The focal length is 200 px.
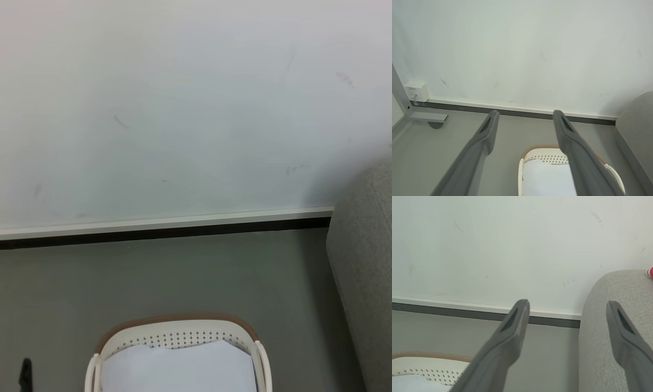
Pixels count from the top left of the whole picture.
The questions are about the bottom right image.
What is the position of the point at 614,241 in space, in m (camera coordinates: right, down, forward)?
(0.277, -0.164, 0.554)

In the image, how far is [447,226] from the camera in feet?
2.21

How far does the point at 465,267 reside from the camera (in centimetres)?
74.3

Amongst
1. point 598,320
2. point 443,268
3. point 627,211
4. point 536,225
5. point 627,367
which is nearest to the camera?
point 627,367

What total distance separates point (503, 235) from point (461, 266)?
0.20 m

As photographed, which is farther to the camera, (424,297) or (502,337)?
(424,297)

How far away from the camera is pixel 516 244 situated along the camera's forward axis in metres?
0.65

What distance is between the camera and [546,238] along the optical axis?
61.0cm

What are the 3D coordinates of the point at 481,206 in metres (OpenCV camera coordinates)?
(-0.118, -0.256, 0.614)

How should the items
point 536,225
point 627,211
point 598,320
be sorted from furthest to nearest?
point 536,225, point 627,211, point 598,320

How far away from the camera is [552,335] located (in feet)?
2.46

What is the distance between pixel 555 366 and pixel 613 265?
0.38 meters

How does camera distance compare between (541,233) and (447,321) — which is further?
(447,321)

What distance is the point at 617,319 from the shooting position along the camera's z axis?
0.09 metres

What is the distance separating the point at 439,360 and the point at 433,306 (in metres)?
0.39

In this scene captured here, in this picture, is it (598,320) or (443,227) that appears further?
(443,227)

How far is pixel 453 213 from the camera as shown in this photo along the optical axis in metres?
0.65

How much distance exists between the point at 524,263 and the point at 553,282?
11.7 centimetres

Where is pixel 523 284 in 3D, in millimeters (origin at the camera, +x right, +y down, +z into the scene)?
(5, -35, 721)

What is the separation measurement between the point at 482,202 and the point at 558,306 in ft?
1.38

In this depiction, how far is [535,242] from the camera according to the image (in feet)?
2.05

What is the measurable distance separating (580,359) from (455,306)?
22.33 inches

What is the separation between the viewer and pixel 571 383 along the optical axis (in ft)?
1.90
